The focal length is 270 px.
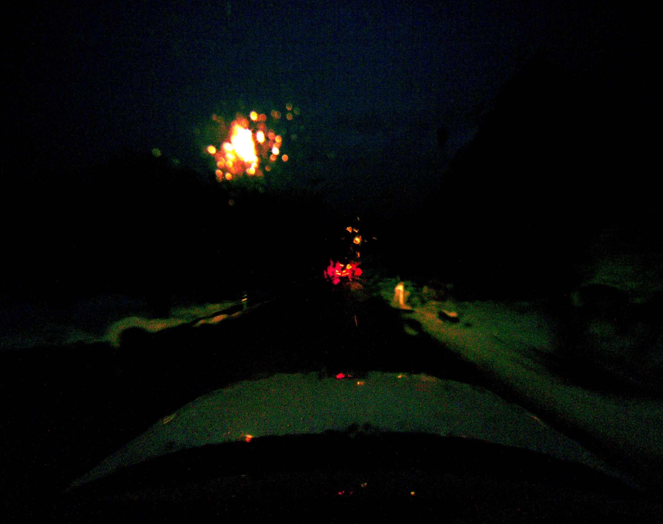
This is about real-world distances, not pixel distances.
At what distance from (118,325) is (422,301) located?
12.6 metres

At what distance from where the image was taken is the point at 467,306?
1037cm

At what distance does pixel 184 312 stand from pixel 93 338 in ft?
14.2

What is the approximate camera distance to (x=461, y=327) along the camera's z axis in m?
6.58

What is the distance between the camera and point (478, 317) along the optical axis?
756cm

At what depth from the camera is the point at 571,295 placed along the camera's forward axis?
3.41m

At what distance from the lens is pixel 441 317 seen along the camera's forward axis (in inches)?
304

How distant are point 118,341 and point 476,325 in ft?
32.9

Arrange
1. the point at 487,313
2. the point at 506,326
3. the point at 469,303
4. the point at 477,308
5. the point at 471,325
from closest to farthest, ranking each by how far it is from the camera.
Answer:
the point at 506,326
the point at 471,325
the point at 487,313
the point at 477,308
the point at 469,303

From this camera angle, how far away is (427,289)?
12462 millimetres

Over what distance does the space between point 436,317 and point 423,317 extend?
1.23 feet

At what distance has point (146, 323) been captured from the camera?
10.5 meters

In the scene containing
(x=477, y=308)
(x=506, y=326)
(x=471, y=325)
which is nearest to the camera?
(x=506, y=326)

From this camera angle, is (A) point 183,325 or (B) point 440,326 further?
(A) point 183,325

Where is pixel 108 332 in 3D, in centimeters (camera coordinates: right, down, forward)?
(-709, 224, 885)

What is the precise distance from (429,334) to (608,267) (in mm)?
3504

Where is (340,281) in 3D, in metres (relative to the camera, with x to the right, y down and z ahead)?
(1.28, 2.73, 37.00)

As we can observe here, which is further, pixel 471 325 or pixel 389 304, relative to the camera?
pixel 389 304

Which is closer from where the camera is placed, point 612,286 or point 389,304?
point 612,286

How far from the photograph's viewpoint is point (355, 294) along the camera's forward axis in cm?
1665

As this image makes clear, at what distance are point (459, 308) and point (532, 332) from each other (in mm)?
3875

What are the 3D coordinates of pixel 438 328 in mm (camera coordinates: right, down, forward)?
(2737, 1681, 6705)

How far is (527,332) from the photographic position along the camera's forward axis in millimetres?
5522
